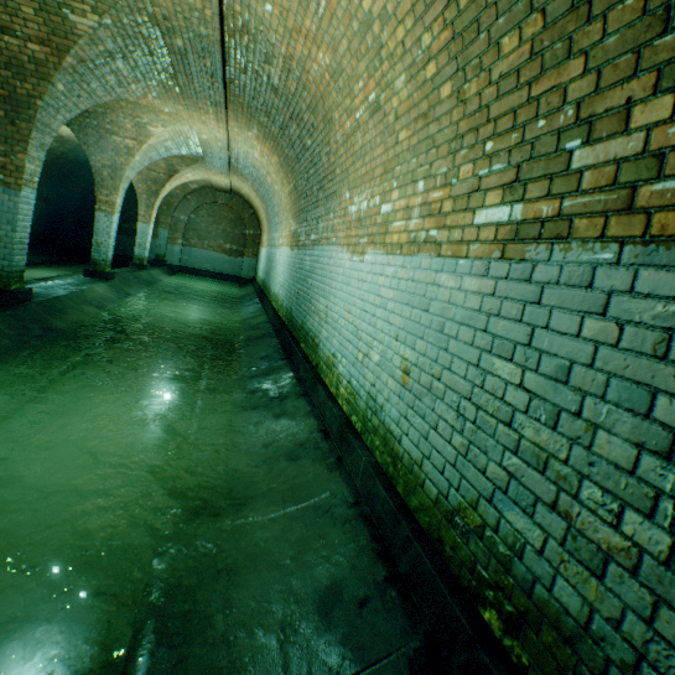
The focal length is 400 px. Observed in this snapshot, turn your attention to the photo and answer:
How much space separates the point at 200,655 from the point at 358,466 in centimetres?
151

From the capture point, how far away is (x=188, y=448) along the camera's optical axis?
385 centimetres

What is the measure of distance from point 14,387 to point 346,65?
4.86 meters

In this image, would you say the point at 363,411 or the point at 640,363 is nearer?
the point at 640,363

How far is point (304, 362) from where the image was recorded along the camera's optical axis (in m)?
5.61

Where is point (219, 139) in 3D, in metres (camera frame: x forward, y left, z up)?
(10.00, 3.05, 5.17)

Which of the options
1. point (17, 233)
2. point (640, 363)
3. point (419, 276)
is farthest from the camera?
point (17, 233)

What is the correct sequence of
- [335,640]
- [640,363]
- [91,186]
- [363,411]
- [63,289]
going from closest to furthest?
[640,363] < [335,640] < [363,411] < [63,289] < [91,186]

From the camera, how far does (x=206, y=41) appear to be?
5171mm

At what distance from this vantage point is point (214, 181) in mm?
17078

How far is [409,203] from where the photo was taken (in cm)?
304

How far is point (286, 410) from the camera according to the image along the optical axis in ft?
15.3

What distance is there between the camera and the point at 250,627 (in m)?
2.15

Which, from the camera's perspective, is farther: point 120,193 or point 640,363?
point 120,193

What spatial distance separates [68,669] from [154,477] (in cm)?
164

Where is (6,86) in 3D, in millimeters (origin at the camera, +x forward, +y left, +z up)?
(5485, 4738, 3616)

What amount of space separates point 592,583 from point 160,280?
1664 centimetres

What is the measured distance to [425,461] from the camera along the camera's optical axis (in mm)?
2427

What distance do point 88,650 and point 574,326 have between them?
2714 mm

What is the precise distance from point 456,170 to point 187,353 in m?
6.22

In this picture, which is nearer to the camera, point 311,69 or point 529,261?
point 529,261

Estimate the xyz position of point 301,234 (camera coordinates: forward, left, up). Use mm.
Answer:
(7889, 719, 2095)

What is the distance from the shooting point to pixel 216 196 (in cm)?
2012
